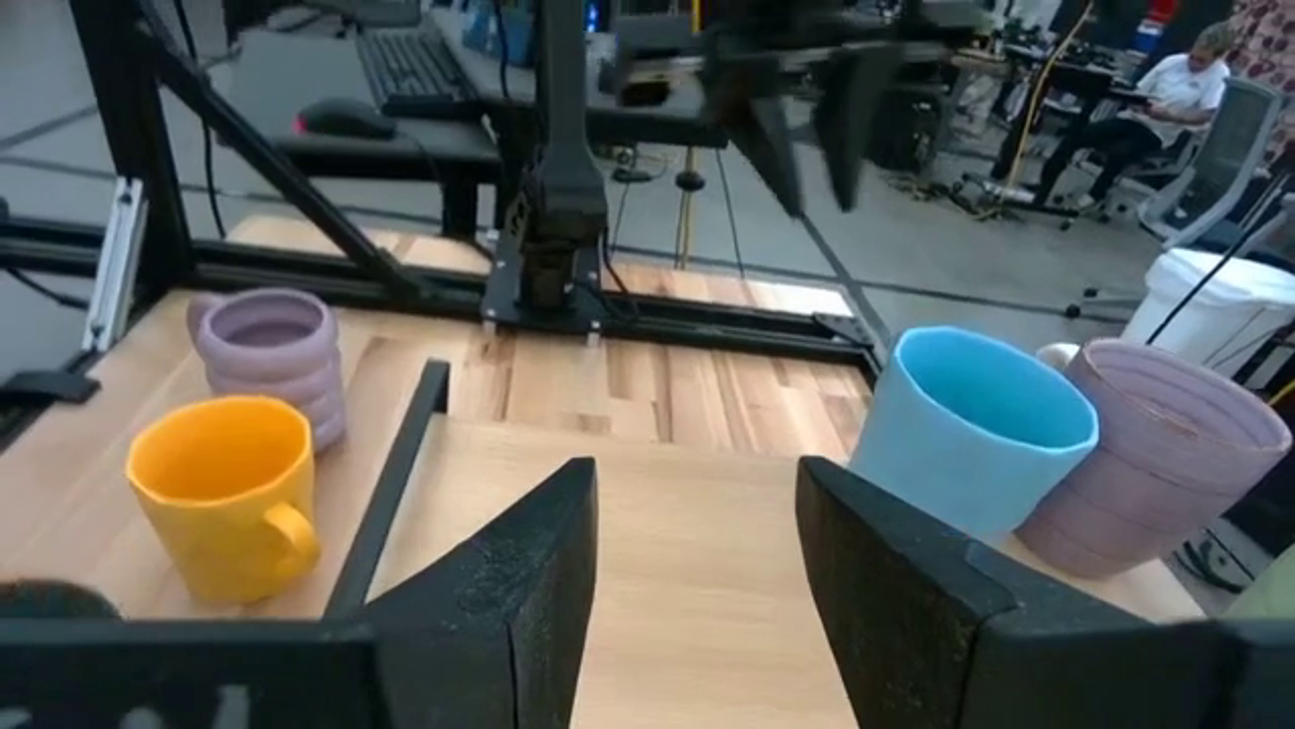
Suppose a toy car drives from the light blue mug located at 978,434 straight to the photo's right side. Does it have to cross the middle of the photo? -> no
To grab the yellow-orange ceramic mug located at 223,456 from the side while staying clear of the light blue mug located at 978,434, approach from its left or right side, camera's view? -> left
